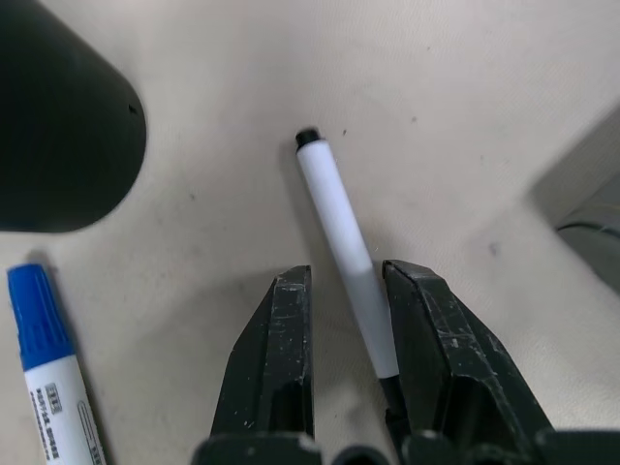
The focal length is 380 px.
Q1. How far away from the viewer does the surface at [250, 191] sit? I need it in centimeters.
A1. about 12.3 cm

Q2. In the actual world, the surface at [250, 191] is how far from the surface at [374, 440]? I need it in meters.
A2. about 0.082 m

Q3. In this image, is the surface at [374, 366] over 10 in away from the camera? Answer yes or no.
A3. no

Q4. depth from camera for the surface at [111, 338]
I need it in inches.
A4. about 4.9 in

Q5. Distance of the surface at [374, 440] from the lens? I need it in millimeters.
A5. about 104 mm

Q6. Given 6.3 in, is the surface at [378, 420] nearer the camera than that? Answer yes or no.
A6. yes

